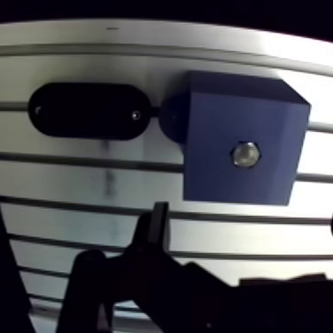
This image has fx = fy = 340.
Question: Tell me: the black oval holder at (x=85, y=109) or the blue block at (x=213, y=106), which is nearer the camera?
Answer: blue block

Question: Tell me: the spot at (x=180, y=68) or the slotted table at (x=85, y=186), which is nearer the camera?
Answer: spot at (x=180, y=68)

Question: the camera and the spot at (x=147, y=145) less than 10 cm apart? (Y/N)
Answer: N.

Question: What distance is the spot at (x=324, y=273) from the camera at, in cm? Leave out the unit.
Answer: 35.0

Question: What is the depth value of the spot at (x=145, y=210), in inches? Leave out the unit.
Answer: 12.7

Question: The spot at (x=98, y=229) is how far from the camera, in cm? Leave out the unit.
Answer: 33.3

